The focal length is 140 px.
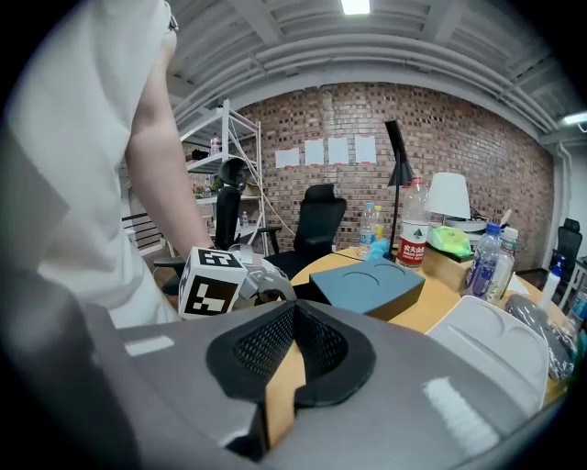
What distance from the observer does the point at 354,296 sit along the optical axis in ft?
0.760

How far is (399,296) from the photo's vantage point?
0.215m

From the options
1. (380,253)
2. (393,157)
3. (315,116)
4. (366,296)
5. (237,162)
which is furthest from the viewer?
(315,116)

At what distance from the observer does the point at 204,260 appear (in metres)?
0.139

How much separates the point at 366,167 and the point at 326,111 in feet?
2.422

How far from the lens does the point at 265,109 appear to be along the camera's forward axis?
1.346 meters

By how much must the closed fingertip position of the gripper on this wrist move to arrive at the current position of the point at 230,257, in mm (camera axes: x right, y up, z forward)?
(-80, 23, 72)

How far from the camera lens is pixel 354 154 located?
1210mm

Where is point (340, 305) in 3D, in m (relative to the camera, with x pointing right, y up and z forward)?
(0.079, -0.119, 0.217)

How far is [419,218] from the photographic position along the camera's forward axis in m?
0.317

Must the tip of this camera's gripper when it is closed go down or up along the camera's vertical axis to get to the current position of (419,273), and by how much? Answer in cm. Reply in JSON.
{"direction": "down", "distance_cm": 6.7}

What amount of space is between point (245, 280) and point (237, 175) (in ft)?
2.748

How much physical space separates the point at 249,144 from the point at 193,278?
1883 mm

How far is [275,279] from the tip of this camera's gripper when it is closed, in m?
0.109

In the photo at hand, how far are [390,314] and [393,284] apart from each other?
0.208ft

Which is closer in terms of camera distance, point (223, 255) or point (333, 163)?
point (223, 255)

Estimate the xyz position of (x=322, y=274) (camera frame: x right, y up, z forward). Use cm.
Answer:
(6.5, -9.0, 31.7)

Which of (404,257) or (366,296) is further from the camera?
(404,257)

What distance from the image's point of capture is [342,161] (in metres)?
1.271

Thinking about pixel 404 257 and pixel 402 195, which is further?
pixel 402 195

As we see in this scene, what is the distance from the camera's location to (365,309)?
0.651 feet

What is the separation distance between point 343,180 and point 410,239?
3.783 ft

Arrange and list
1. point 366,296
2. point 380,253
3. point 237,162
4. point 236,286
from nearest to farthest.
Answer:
point 236,286, point 366,296, point 380,253, point 237,162

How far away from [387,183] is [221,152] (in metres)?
1.578

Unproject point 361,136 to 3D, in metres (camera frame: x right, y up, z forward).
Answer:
(0.668, 0.988, 1.127)

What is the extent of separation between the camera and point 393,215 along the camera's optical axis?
1.231 metres

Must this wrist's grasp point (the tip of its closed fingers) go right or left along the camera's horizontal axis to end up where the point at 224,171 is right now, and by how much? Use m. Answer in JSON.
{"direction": "left", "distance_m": 0.377}
